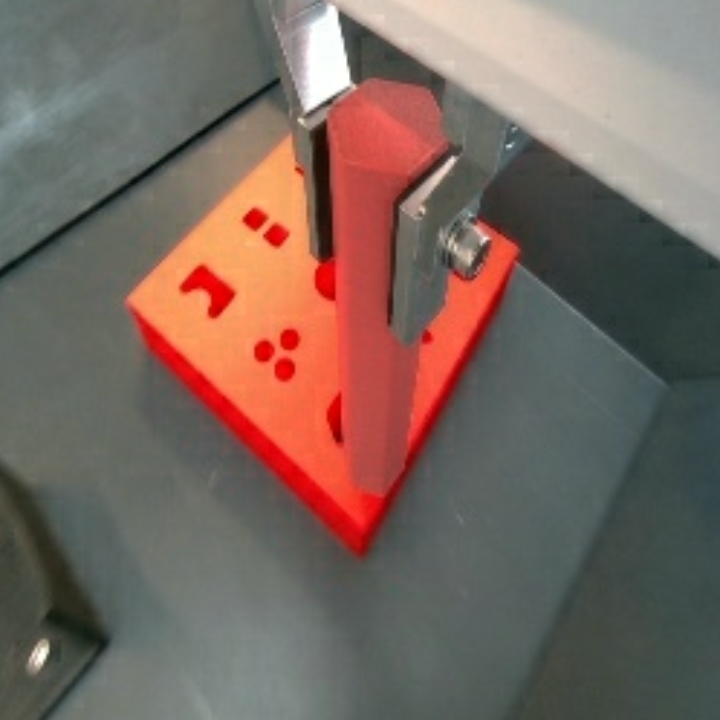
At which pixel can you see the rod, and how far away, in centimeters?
(377, 339), 15.8 centimeters

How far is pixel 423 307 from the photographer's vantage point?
13.5cm

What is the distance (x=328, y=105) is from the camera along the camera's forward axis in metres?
0.131

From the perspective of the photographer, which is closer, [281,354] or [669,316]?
[281,354]

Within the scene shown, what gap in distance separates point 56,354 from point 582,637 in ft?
1.431

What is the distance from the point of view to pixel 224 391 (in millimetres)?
315

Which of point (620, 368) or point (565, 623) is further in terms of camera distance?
point (620, 368)

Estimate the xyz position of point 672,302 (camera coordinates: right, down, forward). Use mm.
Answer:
(253, -35, 367)

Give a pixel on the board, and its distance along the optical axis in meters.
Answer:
(247, 305), 0.349 meters

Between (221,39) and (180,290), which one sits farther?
(221,39)

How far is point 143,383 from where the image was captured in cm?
37.3

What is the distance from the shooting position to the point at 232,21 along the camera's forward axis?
1.721 ft

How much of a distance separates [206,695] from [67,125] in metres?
0.416

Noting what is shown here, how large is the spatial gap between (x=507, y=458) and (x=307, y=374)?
0.543 ft

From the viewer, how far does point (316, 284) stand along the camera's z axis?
14.55 inches

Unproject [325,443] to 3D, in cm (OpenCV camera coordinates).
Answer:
(-2.3, 4.2, 30.2)

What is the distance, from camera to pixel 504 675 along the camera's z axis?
293 millimetres

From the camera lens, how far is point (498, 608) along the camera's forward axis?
12.20 inches

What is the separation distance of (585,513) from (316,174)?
0.304m
